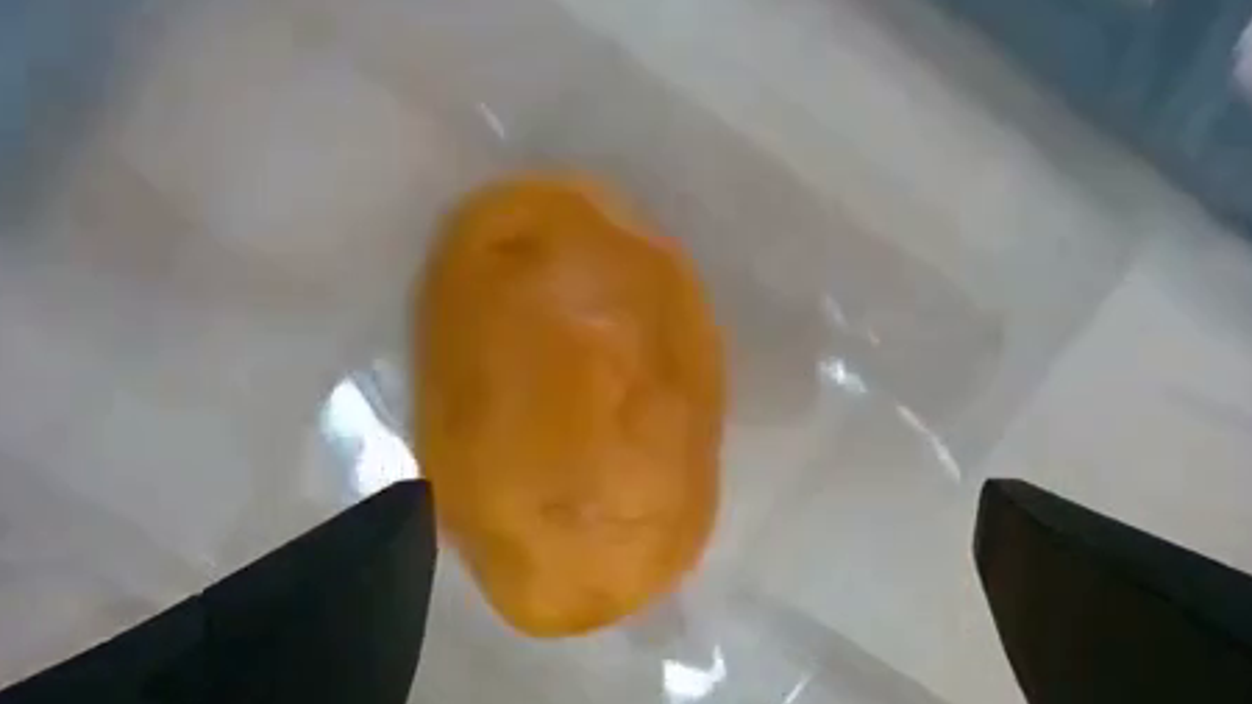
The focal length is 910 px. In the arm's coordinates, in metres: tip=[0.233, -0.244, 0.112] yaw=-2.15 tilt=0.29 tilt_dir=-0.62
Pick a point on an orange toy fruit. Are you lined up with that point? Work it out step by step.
Orange toy fruit: at (571, 385)
Going straight down, the gripper lands at: (694, 449)
Offset right in the image ≈ -0.023 m
Offset up in the image ≈ 0.013 m
Image right, in the arm's axes = (cos(yaw), sin(yaw)) = (cos(-2.15), sin(-2.15)) = (-0.547, -0.837)
Image up, in the arm's axes = (-sin(yaw), cos(yaw)) = (0.837, -0.547)
Move = offset right · image right + offset up · image up = -0.023 · (-0.547, -0.837) + 0.013 · (0.837, -0.547) = (0.023, 0.012) m
Goal = tip + move = (0.233, -0.244) + (0.023, 0.012) = (0.256, -0.232) m
Distance to move = √(0.023² + 0.012²) = 0.026 m
Lined up (within 0.02 m)? 0.026 ≥ 0.02, so no
